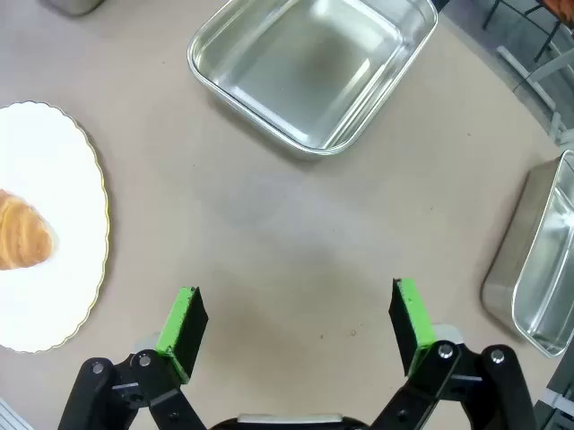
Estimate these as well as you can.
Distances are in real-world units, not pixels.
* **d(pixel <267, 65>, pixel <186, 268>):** 173mm
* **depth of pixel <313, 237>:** 244mm
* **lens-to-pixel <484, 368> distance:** 79mm
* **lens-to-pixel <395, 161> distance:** 253mm
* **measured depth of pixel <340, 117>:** 248mm
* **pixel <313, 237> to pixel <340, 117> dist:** 98mm
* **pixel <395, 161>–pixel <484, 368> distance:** 199mm
